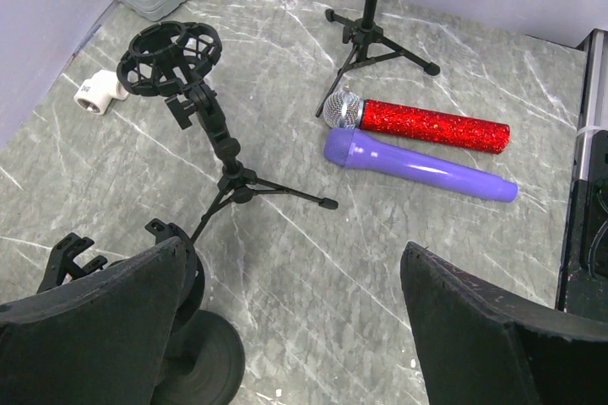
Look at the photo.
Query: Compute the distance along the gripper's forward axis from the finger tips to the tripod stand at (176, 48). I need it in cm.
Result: 20.7 centimetres
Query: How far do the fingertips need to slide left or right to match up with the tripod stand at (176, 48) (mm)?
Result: left by 105 millimetres
